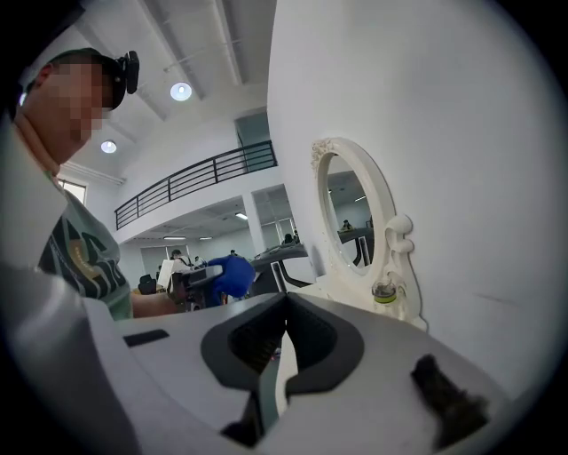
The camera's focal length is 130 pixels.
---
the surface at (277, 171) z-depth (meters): 2.71
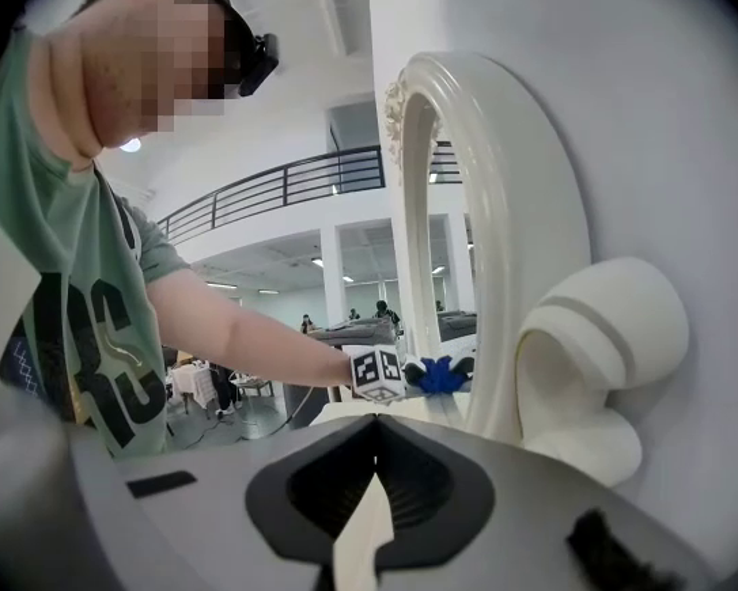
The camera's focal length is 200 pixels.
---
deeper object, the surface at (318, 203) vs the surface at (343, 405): surface at (318, 203)
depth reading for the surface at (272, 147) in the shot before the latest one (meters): 2.81
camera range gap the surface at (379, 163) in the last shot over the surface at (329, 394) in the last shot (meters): 1.70
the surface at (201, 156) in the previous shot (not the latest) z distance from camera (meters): 2.86
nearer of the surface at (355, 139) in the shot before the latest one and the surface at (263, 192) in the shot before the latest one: surface at (355, 139) in the shot before the latest one
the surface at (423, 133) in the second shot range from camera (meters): 0.32
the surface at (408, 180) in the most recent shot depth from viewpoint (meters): 0.44
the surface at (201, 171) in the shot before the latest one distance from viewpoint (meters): 2.85
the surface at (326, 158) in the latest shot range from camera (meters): 2.76
